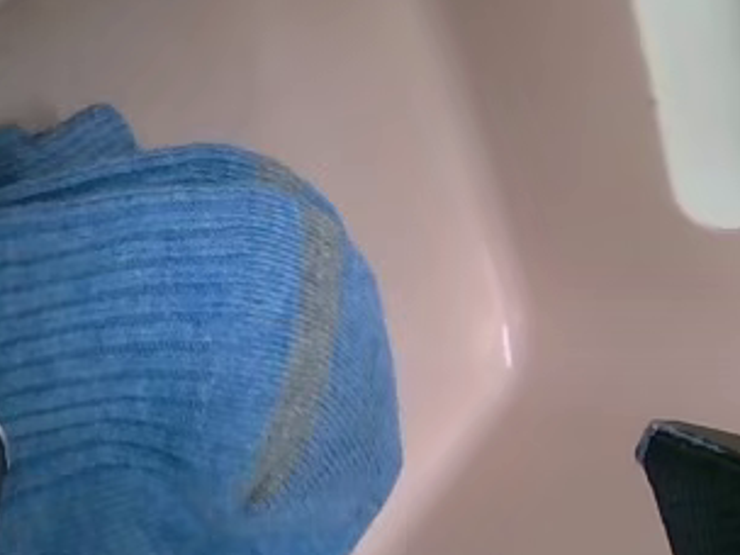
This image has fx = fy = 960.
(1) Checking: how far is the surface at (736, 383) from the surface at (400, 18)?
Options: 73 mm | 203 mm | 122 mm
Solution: 122 mm
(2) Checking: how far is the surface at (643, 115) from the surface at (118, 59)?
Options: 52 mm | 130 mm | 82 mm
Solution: 130 mm
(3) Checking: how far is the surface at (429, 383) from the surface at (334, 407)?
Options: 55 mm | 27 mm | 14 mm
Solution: 55 mm
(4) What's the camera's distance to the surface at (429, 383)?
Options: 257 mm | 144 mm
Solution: 257 mm
